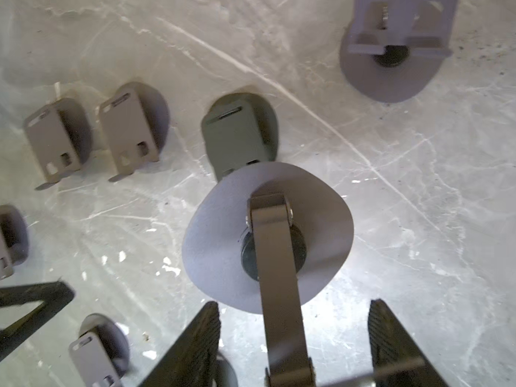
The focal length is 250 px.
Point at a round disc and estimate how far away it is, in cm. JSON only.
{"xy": [388, 84], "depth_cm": 22.0}
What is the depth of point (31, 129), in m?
0.301
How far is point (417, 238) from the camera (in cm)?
22.3
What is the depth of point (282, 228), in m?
0.113
